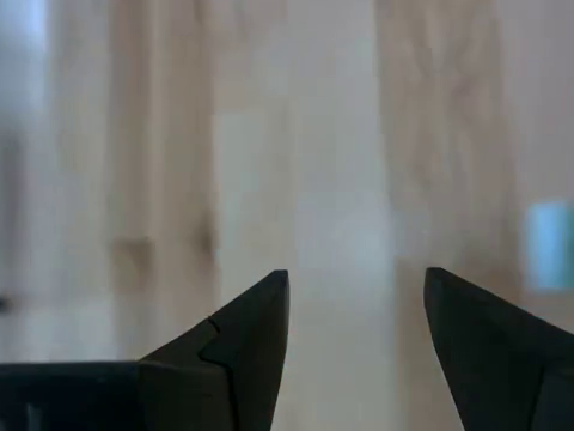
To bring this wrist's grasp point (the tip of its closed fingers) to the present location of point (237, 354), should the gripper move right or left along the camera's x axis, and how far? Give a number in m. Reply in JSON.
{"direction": "left", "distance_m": 0.028}

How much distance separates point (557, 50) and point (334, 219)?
0.327 feet

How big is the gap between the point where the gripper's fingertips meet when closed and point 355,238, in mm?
50

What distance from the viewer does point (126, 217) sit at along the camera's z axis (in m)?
0.228

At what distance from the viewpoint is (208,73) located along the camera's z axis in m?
0.204

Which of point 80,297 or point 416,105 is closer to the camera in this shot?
point 416,105

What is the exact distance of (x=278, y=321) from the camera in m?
0.088

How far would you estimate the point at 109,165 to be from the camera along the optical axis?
240 millimetres

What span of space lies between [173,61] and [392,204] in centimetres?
14.7

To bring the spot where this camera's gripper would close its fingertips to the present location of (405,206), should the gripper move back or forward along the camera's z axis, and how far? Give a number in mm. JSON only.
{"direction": "forward", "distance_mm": 38}

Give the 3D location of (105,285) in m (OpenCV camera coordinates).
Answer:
(-0.104, 0.041, 0.233)

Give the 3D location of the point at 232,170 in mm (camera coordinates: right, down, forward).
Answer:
(-26, -22, 191)

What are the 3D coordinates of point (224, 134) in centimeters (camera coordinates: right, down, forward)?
(-3.1, -4.0, 19.6)

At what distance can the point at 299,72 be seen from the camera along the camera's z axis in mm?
176

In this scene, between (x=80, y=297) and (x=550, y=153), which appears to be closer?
(x=550, y=153)

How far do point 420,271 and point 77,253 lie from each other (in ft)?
0.684

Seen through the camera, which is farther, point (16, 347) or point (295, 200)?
point (16, 347)

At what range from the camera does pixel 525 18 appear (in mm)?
129

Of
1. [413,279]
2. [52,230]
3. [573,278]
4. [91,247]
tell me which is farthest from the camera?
[52,230]

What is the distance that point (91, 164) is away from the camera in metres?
0.248

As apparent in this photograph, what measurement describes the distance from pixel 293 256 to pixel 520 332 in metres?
0.112

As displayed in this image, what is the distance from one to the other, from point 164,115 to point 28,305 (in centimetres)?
16.5

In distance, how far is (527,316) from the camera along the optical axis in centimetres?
7.0

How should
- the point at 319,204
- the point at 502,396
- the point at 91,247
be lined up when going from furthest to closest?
1. the point at 91,247
2. the point at 319,204
3. the point at 502,396

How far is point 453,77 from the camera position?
0.140 m

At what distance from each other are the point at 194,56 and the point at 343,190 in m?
0.115

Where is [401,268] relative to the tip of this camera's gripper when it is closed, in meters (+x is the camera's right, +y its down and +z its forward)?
(0.024, 0.000, 0.037)
